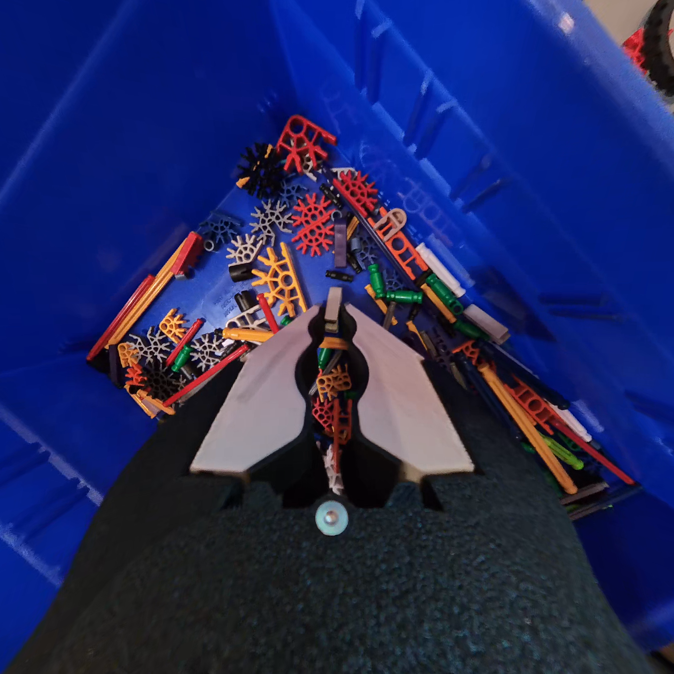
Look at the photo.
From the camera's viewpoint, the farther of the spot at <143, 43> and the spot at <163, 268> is the spot at <163, 268>.
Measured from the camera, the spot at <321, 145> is 139 millimeters away.
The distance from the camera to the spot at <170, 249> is 149 millimeters.
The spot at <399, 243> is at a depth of 145 millimeters.
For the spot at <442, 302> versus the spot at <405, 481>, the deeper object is the spot at <442, 302>.
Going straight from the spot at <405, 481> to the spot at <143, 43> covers 130 millimeters.
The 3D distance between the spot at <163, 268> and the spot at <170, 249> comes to 11 millimeters.
